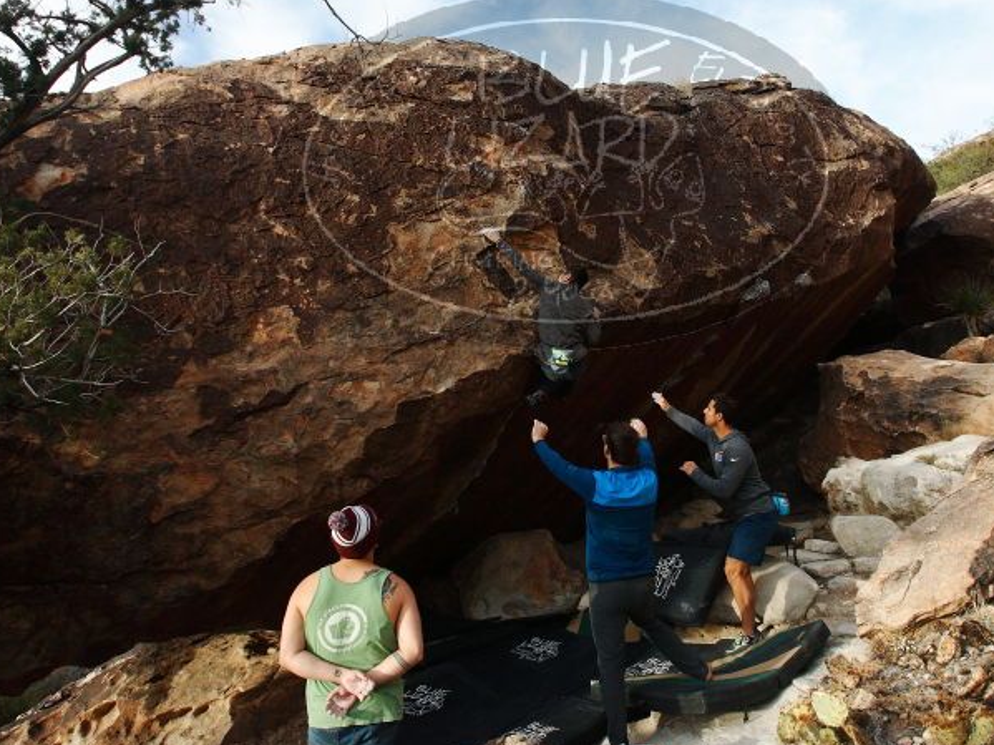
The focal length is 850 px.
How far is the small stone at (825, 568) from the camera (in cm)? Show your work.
Endpoints: (801, 567), (850, 563)
Actual span ~ 32.2 cm
Span in the image = sqrt((850 - 801)**2 + (567 - 563)**2) = 49 px
Depth = focal length * actual span / span in the image = 850 * 32.2 / 49 = 558.6 cm
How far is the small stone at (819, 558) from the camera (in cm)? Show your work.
Endpoints: (795, 561), (843, 559)
Actual span ~ 32.7 cm
Span in the image = sqrt((843 - 795)**2 + (561 - 559)**2) = 48 px
Depth = focal length * actual span / span in the image = 850 * 32.7 / 48 = 579.1 cm
